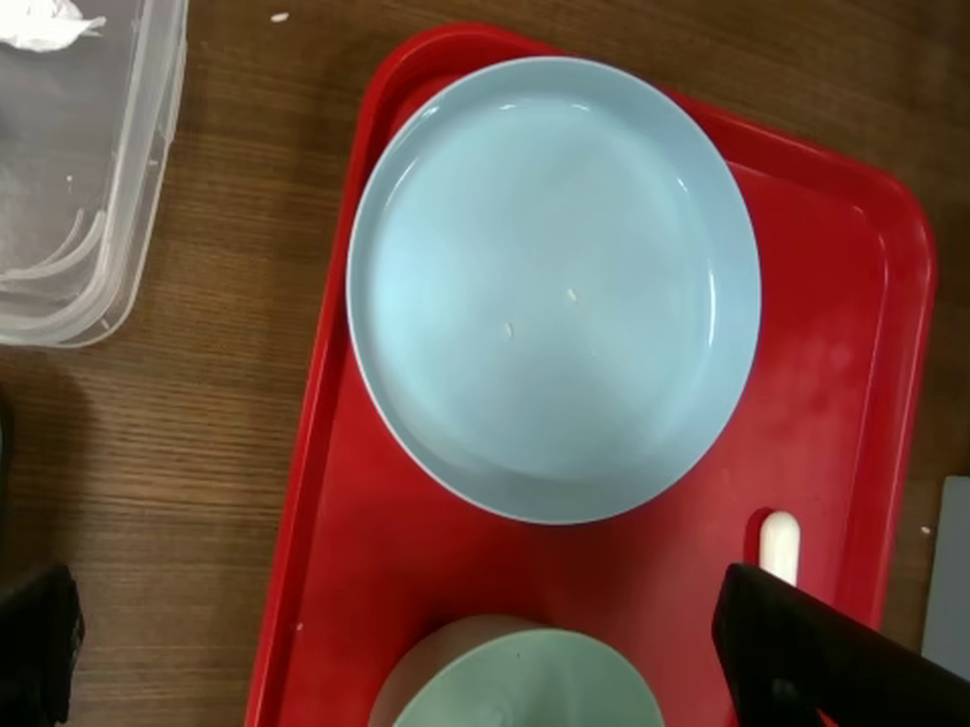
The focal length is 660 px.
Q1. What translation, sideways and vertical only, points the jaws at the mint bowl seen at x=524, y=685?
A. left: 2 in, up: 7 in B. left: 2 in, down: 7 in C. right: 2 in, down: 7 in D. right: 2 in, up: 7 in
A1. C. right: 2 in, down: 7 in

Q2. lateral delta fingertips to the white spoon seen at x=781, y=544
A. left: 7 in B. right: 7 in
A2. B. right: 7 in

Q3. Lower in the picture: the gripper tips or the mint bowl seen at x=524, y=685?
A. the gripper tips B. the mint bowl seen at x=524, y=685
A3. B. the mint bowl seen at x=524, y=685

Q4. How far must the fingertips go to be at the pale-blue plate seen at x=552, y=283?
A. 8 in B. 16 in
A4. A. 8 in

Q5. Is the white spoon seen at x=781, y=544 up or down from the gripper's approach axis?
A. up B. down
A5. B. down

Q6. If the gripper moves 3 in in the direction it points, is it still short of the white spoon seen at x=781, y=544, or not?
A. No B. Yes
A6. B. Yes

